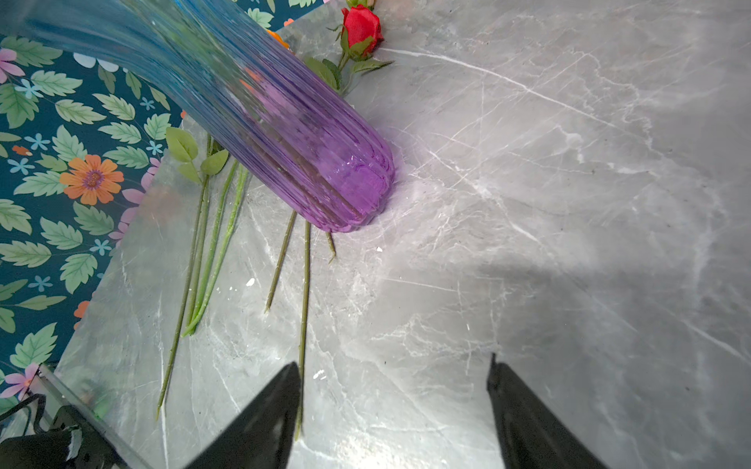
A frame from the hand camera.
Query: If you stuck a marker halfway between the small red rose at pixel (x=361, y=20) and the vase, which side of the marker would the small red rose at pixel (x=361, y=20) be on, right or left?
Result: right
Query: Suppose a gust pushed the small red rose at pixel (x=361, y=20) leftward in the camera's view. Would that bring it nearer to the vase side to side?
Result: yes
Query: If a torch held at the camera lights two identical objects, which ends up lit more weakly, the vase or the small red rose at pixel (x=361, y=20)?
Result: the small red rose
